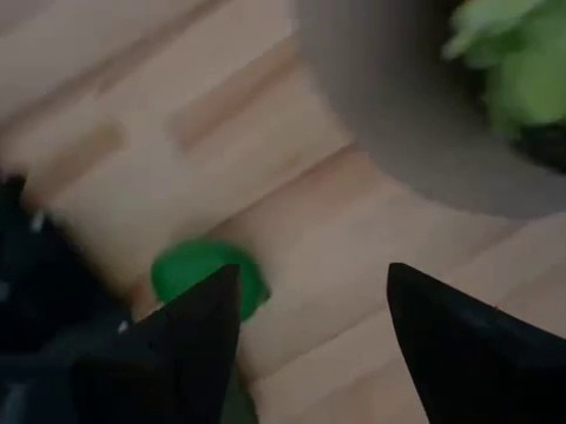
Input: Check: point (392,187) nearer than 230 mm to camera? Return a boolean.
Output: false
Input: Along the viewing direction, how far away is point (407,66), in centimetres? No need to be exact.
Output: Roughly 29 cm from the viewpoint.
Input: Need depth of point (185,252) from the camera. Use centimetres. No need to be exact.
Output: The depth is 27 cm.
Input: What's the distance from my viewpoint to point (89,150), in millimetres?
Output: Approximately 297 mm.
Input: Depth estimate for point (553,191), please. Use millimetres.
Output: Approximately 310 mm.
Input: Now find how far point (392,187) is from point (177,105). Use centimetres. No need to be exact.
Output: Roughly 18 cm in a straight line.
